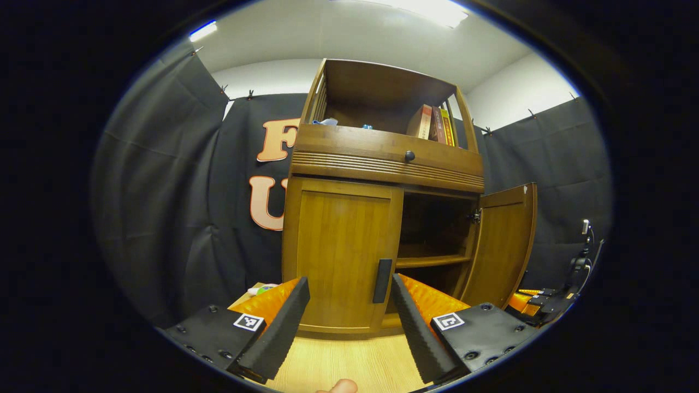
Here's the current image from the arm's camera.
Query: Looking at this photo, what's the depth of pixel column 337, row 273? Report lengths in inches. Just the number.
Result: 15.4
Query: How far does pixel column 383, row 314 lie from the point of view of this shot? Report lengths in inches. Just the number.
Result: 15.5
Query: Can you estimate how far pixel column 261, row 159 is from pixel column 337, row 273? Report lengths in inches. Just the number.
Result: 33.3
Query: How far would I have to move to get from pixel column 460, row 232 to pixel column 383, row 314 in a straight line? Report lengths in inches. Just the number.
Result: 15.7
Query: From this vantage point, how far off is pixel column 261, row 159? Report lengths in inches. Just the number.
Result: 35.6
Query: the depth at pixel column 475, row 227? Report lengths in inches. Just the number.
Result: 17.2
